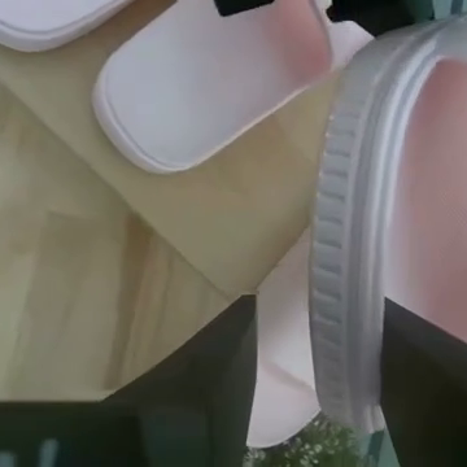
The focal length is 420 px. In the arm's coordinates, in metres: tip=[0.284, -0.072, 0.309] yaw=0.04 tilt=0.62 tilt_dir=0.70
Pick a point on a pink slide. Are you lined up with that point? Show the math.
Pink slide: pixel (206, 71)
Going straight down, the gripper lands at: (318, 307)
Offset right in the image ≈ 0.022 m (measured parallel to the ground, though from here the point appears left of the landing spot)
Offset up in the image ≈ 0.116 m
Image right, in the arm's axes = (cos(yaw), sin(yaw)) = (cos(0.04), sin(0.04)) = (0.999, 0.040)
Image up, in the arm's axes = (-sin(yaw), cos(yaw)) = (-0.040, 0.999)
Move = offset right · image right + offset up · image up = 0.022 · (0.999, 0.040) + 0.116 · (-0.040, 0.999) = (0.017, 0.117) m
Target = tip + move = (0.284, -0.072) + (0.017, 0.117) = (0.301, 0.045) m
Length of the move = √(0.017² + 0.117²) = 0.118 m
Lined up (within 0.02 m)? 0.118 ≥ 0.02, so no
